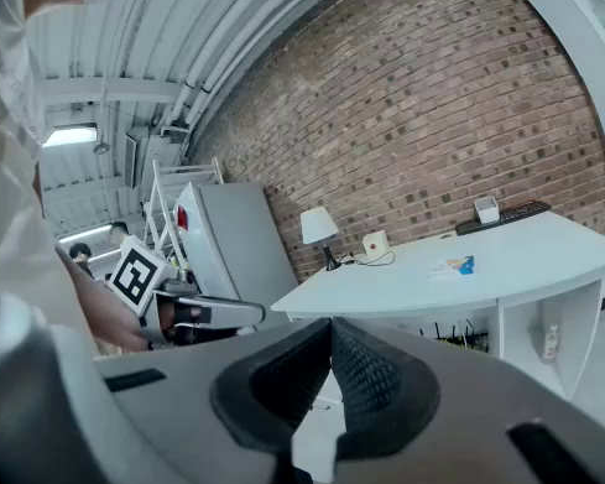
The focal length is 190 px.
If you measured straight from the spot at pixel [272, 250] to the spot at pixel [384, 177] with a ruler, what would you get? (Unit: cm)
approximately 92.1 cm
I'd like the distance from the camera to the spot at pixel [312, 139]. (Unit: cm)
approximately 113.0 cm
Give the depth of the spot at pixel [384, 177] relative to the camera. (Unit: cm)
approximately 92.7 cm
Depth reading at the spot at pixel [420, 140]? (Unit: cm)
approximately 74.8 cm
Determine the additional camera distance of the spot at pixel [272, 250] over the spot at pixel [382, 176]. (Unit: cm)
approximately 48.0 cm
Would you say the spot at pixel [408, 89] lies more than 130 cm from where the camera is? (yes/no)
no
how far away is the spot at pixel [183, 136] from the camera in this shot
(Unit: cm)
approximately 196.2 cm
Tell me how far it is between the spot at pixel [183, 136] and the spot at pixel [408, 89]. (Unit: cm)
approximately 241.9 cm
